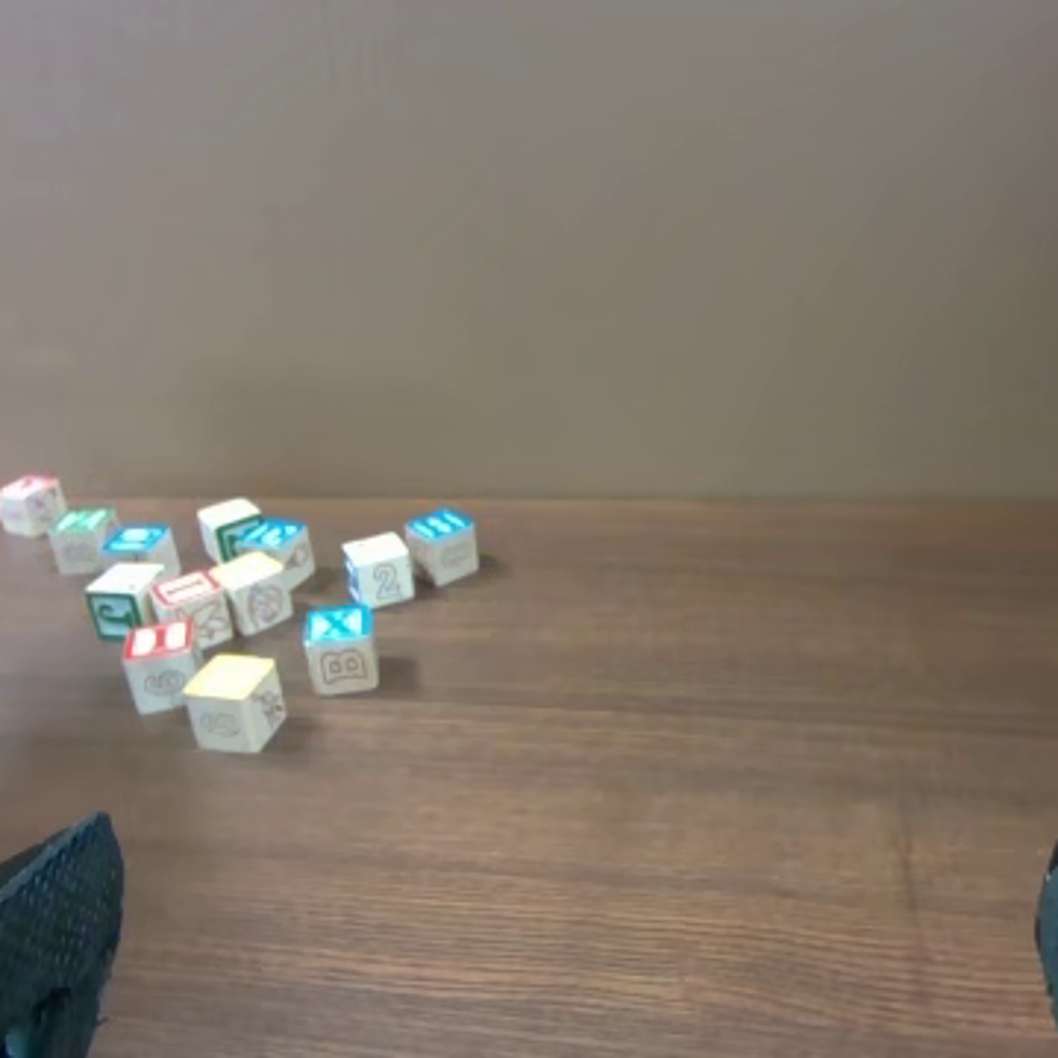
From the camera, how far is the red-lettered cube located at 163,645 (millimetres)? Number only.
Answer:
439
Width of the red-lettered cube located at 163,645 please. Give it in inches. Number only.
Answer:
1.3
